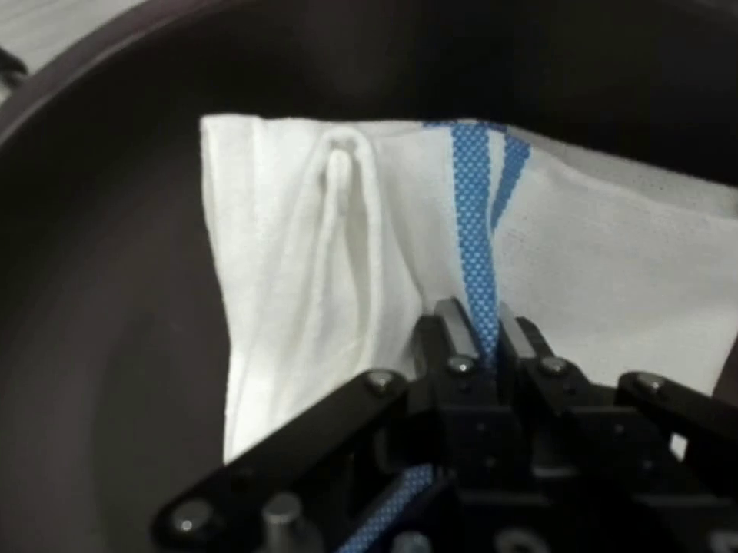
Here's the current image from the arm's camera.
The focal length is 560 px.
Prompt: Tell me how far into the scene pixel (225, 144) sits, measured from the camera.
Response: 0.166 meters

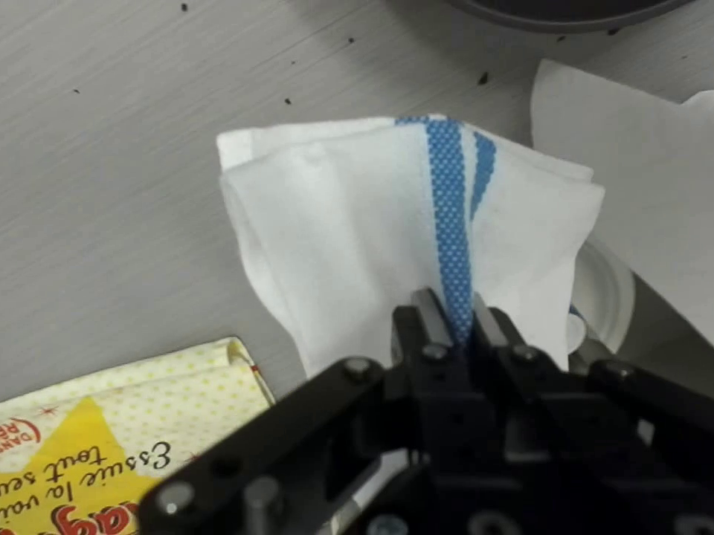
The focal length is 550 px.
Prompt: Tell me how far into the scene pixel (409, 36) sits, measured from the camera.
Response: 0.351 meters

